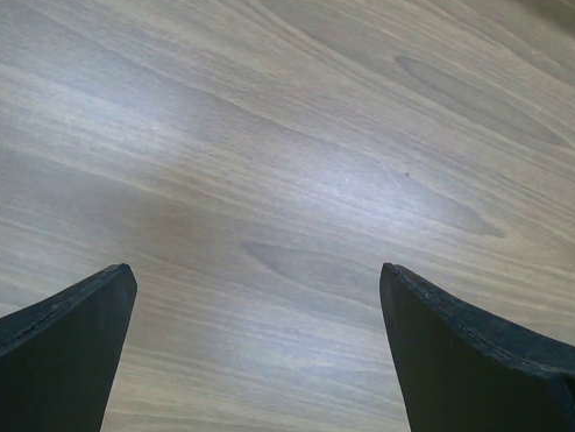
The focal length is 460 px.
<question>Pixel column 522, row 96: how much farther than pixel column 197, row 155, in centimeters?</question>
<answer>5.6 cm</answer>
